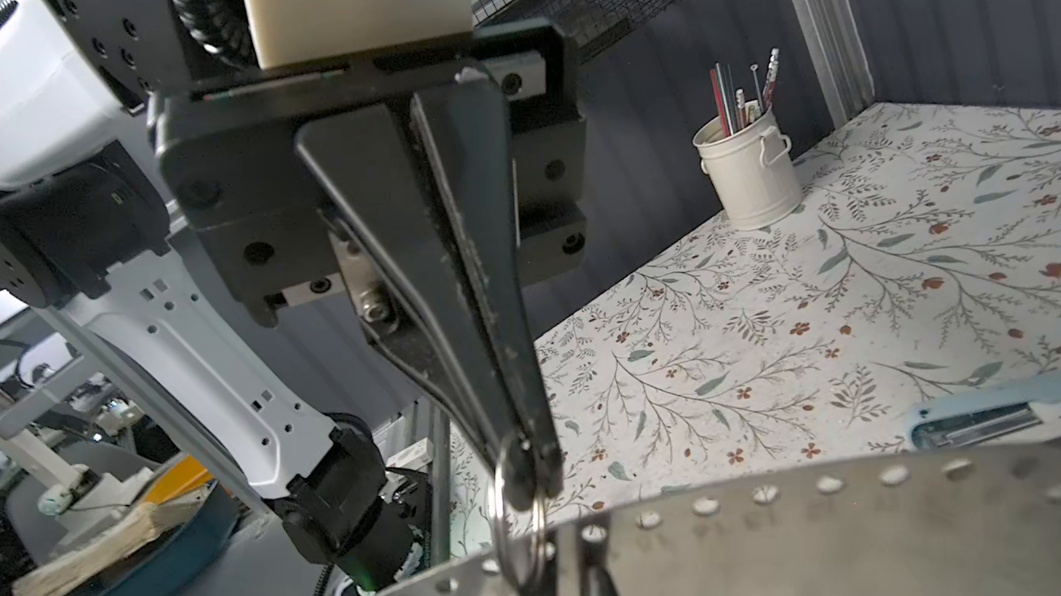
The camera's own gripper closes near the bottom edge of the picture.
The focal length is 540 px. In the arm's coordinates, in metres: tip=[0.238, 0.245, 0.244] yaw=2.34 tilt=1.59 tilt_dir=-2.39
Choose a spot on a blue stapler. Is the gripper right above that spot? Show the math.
Blue stapler: pixel (1032, 416)
Spot straight below the gripper: (562, 595)
Gap right in the image ≈ 0.177 m
Gap up in the image ≈ 0.166 m
Image right, in the arm's axes = (cos(yaw), sin(yaw)) = (cos(2.34), sin(2.34)) = (-0.696, 0.718)
Image up, in the arm's axes = (-sin(yaw), cos(yaw)) = (-0.718, -0.696)
Move = gap right · image right + gap up · image up = 0.177 · (-0.696, 0.718) + 0.166 · (-0.718, -0.696) = (-0.242, 0.012) m
New position = tip + move = (0.238, 0.245) + (-0.242, 0.012) = (-0.004, 0.257) m
Length of the move = √((-0.242)² + 0.012²) = 0.242 m
Lined up (within 0.02 m)? 0.242 ≥ 0.02, so no
